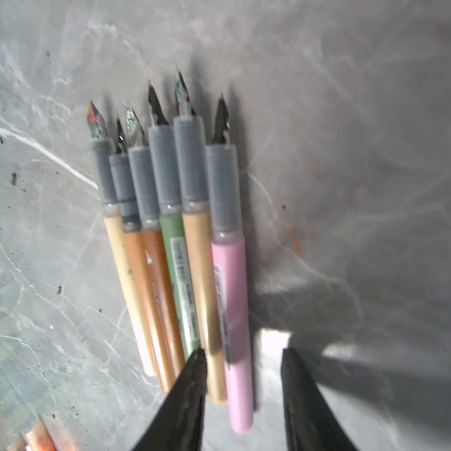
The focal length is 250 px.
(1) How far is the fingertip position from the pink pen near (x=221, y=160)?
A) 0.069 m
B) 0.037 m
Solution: A)
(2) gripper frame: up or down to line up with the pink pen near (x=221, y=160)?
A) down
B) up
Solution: B)
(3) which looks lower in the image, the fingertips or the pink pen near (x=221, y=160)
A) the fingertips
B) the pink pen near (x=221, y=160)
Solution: A)
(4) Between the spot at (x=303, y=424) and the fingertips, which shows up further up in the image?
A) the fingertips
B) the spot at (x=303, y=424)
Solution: A)
